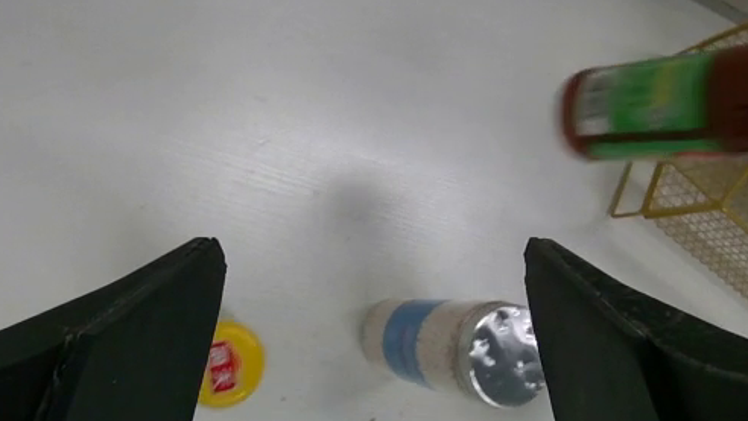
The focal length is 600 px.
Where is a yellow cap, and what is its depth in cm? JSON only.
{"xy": [234, 365], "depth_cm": 22.6}
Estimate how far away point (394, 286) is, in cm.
46.3
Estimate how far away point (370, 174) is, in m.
0.47
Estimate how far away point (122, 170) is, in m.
0.39
